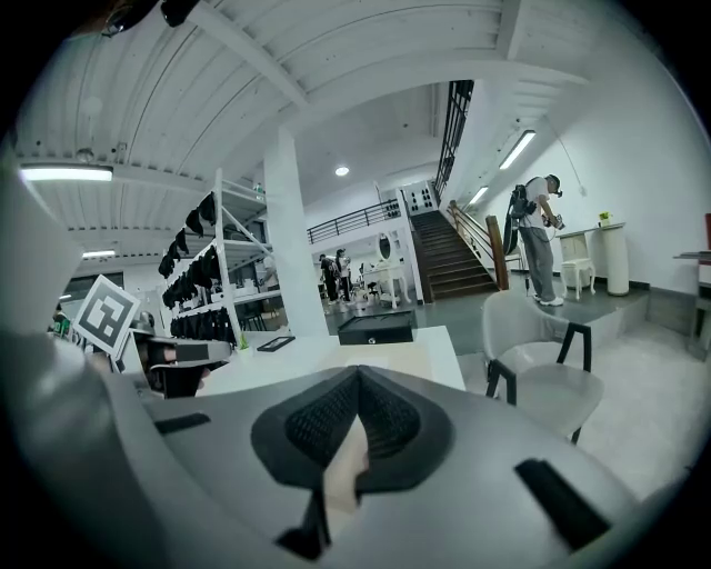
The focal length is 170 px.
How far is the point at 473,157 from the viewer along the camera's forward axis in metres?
2.41

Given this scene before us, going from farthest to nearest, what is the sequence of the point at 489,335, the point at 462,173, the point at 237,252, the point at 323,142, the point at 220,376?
1. the point at 323,142
2. the point at 462,173
3. the point at 237,252
4. the point at 489,335
5. the point at 220,376

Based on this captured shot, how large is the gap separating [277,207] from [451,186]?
15.179 feet

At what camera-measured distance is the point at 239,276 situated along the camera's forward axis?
5.66 metres

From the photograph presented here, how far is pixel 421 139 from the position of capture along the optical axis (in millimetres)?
5415

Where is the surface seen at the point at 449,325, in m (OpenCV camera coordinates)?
(1.056, 0.475, 1.800)

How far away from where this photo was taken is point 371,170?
21.843ft

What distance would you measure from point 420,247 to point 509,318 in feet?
7.88

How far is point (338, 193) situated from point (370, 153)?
2.33 metres

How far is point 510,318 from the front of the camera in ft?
2.03

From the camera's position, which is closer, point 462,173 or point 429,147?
point 462,173

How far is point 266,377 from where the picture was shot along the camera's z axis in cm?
46.5

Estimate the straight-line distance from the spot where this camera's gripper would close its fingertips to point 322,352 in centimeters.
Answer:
53.8

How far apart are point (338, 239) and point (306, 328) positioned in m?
6.30

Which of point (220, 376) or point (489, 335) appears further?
point (489, 335)

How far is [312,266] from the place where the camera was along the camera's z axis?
1535 millimetres

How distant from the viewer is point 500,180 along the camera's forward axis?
3.02m

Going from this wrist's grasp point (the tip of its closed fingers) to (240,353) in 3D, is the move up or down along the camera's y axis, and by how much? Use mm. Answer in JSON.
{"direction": "down", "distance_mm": 242}

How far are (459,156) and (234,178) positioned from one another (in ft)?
13.51

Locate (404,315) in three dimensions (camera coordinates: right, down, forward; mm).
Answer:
(163, 109, 579)

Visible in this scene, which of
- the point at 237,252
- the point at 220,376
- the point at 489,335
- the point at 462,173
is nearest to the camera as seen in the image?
the point at 220,376

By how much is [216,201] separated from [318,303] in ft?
3.89

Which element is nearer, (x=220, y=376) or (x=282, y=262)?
(x=220, y=376)

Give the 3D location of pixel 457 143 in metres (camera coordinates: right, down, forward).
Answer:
(2.224, -3.197, 2.816)

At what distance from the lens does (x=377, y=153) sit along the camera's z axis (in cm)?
614.0

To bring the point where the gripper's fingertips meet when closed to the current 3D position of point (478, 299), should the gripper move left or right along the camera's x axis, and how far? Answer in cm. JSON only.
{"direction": "right", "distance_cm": 192.4}

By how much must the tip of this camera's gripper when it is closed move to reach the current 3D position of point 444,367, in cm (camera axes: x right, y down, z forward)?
(21.2, 14.5, 24.7)
